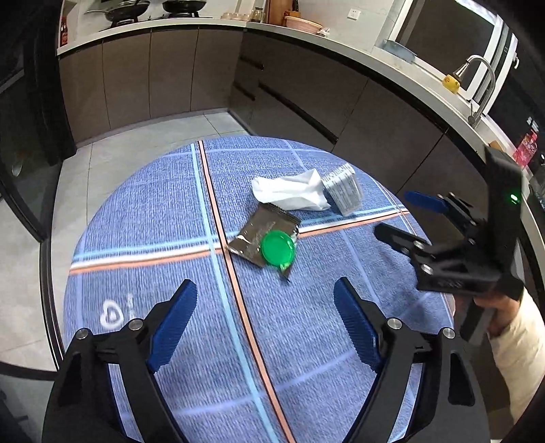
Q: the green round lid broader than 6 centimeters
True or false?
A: False
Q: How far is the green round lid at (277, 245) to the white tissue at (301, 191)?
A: 7.3 centimeters
